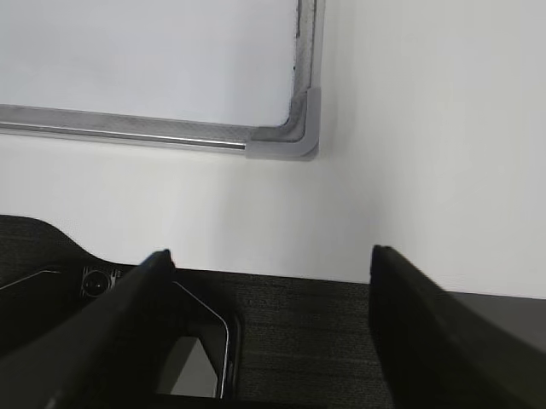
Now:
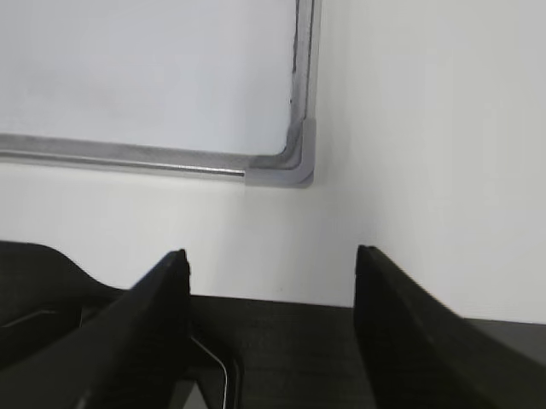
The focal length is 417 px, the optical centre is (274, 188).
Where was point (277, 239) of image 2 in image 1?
[278, 215]
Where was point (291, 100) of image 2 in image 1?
[294, 68]
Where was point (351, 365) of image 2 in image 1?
[350, 322]
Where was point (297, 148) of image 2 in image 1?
[300, 119]
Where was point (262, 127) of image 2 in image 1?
[263, 95]
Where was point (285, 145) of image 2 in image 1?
[288, 116]
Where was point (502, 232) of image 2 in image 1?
[514, 209]
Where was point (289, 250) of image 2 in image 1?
[291, 227]
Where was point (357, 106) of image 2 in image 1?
[367, 72]
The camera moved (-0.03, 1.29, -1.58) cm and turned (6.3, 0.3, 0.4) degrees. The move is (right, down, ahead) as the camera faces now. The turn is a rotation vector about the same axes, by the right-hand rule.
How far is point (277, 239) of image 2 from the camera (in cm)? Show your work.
Match in image 1: (278, 215)
Lens distortion: small
With the camera's turn undone = (278, 215) rotated by (-6.3, -0.3, -0.4) degrees = (276, 262)
Parallax in y = 262 - 239 = 23 px
Pixels from centre = 262 - 188 = 74 px
Depth = (focal length · move down - pixels from centre · move ahead) / parallax = (417 · 1.29 - 74 · (-1.58)) / 23 = (537.93 - (-116.92)) / 23 = 654.85 / 23 = 28.5 cm
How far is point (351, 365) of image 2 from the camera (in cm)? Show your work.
Match in image 1: (350, 322)
Lens distortion: small
With the camera's turn undone = (350, 322) rotated by (-6.3, -0.3, -0.4) degrees = (352, 374)
Parallax in y = 374 - 365 = 9 px, too small to triangulate
Depth by eye ≈ 91.2 cm
